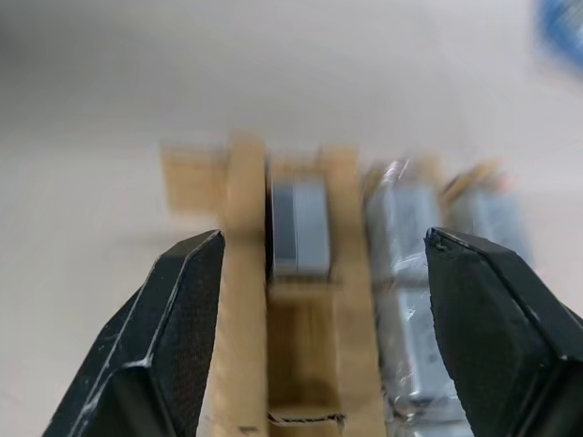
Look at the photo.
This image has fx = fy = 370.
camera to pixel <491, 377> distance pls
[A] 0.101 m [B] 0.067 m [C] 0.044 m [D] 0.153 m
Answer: B
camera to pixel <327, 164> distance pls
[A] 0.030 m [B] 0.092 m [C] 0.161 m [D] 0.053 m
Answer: C
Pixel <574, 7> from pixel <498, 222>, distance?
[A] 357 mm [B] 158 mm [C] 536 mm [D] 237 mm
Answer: D
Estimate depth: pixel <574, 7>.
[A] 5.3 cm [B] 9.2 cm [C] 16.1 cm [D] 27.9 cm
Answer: D
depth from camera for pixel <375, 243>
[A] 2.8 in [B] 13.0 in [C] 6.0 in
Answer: C
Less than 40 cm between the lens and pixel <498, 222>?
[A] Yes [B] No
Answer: A
